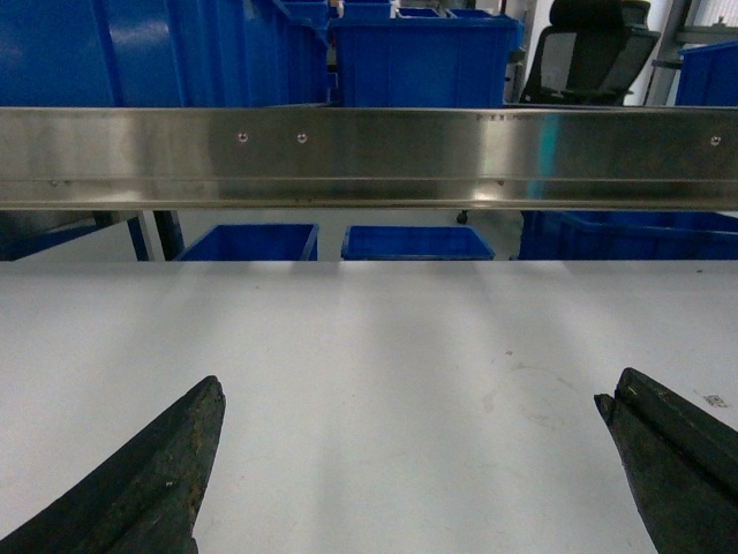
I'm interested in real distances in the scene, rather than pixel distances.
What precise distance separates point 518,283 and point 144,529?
1.634 feet

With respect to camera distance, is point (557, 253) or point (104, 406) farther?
point (557, 253)

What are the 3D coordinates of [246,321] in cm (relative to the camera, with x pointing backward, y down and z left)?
(-46.0, 3.2, 13.2)

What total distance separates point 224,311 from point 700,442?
1.486 feet

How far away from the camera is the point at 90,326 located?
456mm

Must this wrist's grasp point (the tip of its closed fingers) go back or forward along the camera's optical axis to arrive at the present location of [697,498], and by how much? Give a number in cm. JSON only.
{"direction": "back", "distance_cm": 2.1}

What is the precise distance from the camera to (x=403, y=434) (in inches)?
13.33

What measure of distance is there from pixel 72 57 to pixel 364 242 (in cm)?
112.8

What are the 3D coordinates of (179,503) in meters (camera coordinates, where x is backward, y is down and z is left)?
(-0.081, 0.038, 0.035)

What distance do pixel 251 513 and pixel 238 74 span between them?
0.46 meters

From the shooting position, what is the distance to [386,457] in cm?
32.1

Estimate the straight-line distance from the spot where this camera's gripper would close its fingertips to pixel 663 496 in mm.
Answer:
49

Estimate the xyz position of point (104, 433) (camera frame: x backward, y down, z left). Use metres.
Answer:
(-0.338, 0.106, 0.202)

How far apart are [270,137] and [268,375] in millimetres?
223

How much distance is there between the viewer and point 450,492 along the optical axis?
0.30m

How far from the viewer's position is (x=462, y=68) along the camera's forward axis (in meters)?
0.91

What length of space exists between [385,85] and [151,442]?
3.086 feet

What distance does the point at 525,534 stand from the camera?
273 mm

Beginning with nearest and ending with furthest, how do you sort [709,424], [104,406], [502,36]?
[709,424] → [104,406] → [502,36]

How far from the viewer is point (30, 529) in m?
0.06

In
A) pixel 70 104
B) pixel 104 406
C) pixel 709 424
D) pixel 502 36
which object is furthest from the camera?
pixel 502 36

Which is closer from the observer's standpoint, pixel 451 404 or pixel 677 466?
pixel 677 466

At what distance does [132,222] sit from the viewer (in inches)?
51.88

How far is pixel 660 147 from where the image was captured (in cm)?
46.5

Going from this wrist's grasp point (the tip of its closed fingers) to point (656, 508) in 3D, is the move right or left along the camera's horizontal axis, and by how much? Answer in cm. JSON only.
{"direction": "right", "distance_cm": 4.5}

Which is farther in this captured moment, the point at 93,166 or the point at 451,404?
the point at 93,166

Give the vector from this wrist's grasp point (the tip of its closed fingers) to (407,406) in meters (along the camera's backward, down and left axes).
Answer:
(-0.263, 0.070, -0.012)
